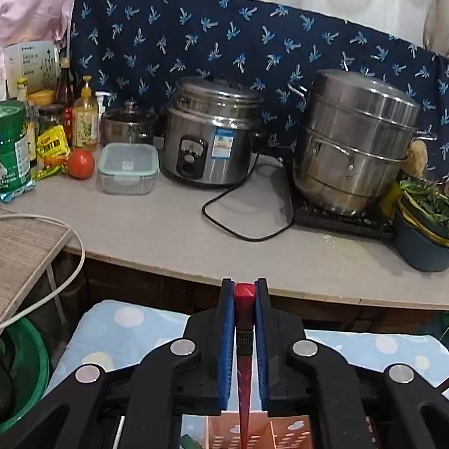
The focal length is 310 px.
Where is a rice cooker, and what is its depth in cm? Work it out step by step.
Position in the image: (210, 136)
Endpoints: (201, 187), (218, 81)
Apparent size = √((218 - 201)² + (187 - 81)²) = 107 px
Actual size ≈ 27.1 cm
Distance = focal length × actual size / apparent size = 310 × 27.1 / 107 = 78.5 cm
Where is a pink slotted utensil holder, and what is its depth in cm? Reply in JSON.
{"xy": [287, 443], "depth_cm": 28.6}
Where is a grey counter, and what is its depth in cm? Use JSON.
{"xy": [192, 232], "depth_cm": 63.7}
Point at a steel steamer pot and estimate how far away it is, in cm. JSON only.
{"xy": [354, 141], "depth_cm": 64.0}
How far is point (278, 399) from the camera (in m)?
0.065
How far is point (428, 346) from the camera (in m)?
0.494
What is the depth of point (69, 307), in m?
0.657
